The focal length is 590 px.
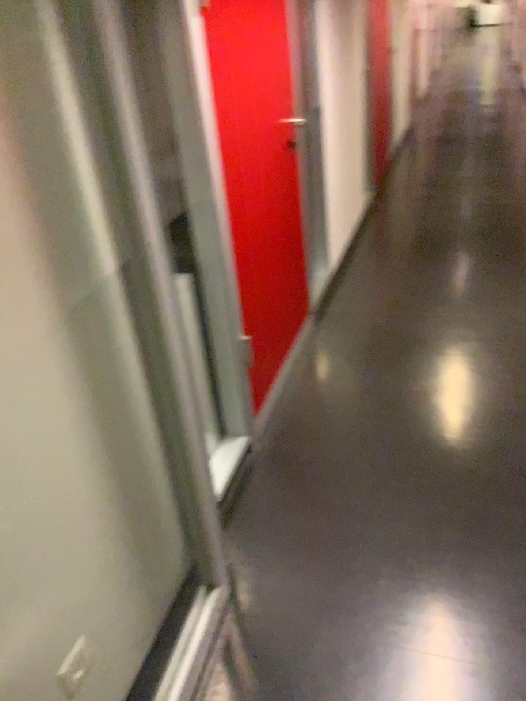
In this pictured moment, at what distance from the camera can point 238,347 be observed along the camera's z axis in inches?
80.4

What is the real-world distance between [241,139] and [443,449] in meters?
1.31

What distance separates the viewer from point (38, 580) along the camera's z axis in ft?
3.52

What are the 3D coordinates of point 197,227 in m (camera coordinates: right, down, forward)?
(-0.20, -0.36, 1.85)

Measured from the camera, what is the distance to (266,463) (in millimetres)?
2229

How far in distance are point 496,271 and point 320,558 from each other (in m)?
2.38

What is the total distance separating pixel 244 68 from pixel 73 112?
2.98 feet

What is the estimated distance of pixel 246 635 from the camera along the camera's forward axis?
1.61 m

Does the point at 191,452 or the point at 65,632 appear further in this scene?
the point at 191,452

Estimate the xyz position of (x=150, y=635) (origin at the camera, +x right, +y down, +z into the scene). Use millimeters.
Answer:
(-284, 749, 1510)

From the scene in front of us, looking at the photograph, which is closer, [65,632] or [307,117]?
[65,632]

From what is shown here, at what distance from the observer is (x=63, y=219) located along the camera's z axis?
1080 millimetres

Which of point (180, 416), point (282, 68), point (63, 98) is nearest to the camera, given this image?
point (63, 98)

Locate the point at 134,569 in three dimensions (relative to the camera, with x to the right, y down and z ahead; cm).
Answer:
(-30, 53, 139)

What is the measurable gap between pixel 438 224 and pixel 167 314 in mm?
3479

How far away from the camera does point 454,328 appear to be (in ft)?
9.71

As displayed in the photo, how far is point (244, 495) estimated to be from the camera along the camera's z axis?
6.81ft

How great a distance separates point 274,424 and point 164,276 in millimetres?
1296

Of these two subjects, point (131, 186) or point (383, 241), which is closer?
point (131, 186)

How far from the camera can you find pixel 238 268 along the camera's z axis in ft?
6.33

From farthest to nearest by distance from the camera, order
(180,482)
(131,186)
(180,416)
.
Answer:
(180,482) > (180,416) > (131,186)

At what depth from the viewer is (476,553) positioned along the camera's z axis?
5.81 ft

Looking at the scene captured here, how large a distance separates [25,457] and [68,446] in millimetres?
118
